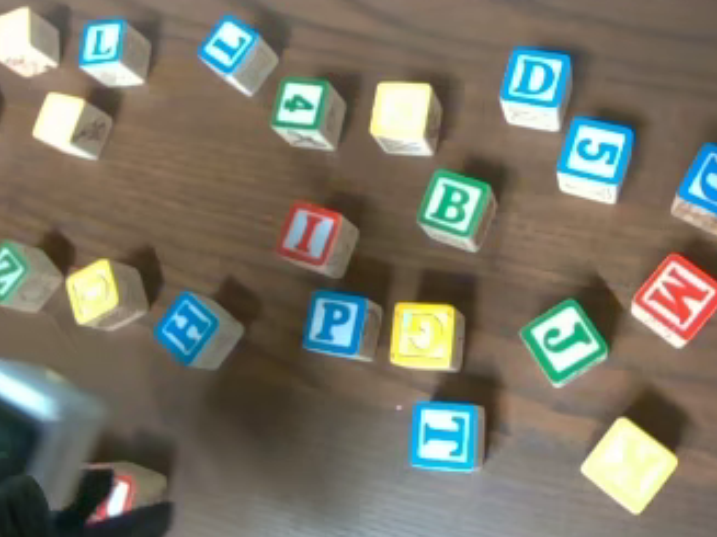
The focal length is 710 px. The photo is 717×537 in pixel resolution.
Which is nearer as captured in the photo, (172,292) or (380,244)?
(380,244)

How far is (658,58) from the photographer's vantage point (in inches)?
14.47

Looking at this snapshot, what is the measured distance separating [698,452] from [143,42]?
15.92 inches

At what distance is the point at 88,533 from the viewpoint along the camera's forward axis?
0.27 m

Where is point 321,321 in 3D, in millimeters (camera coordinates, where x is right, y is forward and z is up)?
(-18, 364, -26)

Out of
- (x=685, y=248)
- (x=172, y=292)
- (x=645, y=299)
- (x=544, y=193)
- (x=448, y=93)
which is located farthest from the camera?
(x=172, y=292)

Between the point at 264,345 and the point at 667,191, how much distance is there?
230 millimetres

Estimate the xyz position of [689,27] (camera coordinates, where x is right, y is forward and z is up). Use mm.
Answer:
(175, 365, 128)

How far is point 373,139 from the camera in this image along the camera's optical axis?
41.0 centimetres

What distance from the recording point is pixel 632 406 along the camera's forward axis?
0.34 meters

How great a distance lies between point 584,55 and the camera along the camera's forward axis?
38.0cm

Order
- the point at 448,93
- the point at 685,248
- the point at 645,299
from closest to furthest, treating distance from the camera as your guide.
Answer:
the point at 645,299 < the point at 685,248 < the point at 448,93

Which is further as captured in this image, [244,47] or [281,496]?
[244,47]

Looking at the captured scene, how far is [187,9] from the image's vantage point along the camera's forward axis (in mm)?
474

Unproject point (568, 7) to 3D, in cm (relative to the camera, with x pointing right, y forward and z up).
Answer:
(11.8, 38.9, 14.6)

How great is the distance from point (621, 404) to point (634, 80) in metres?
0.17

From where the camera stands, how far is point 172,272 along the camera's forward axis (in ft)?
1.42

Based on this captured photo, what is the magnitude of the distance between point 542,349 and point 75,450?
19.9 cm

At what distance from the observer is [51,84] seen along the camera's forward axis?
0.50 meters

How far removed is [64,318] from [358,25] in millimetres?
257

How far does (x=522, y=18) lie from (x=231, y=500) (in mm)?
313

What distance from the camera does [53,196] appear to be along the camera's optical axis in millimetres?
475

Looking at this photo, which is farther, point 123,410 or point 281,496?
point 123,410
